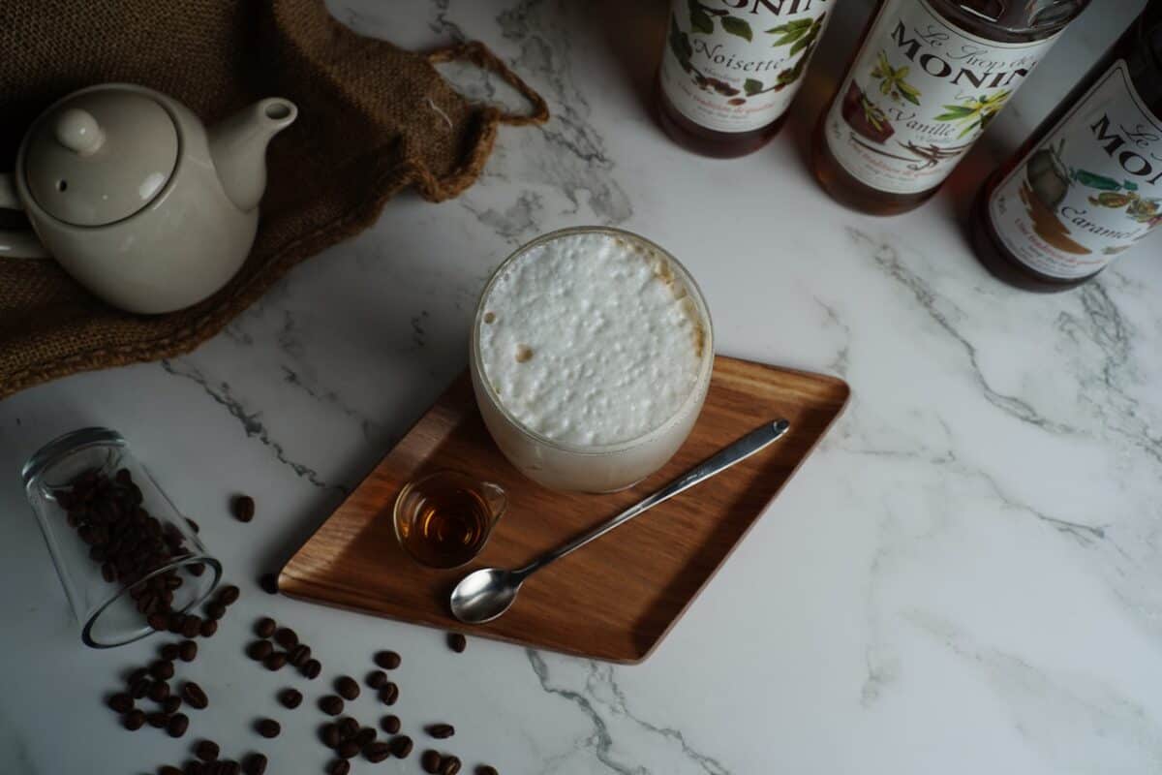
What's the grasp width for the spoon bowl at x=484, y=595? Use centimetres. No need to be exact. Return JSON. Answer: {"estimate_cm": 2}
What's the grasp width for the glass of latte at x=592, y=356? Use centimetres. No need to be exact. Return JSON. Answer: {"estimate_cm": 9}
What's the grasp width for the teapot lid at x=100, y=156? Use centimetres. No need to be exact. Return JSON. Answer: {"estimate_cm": 6}
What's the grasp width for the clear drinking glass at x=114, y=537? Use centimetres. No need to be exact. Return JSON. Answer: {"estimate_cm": 6}
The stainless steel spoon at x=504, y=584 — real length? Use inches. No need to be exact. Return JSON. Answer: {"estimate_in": 7}
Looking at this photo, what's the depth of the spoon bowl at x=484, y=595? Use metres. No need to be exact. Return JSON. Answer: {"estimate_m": 0.56}
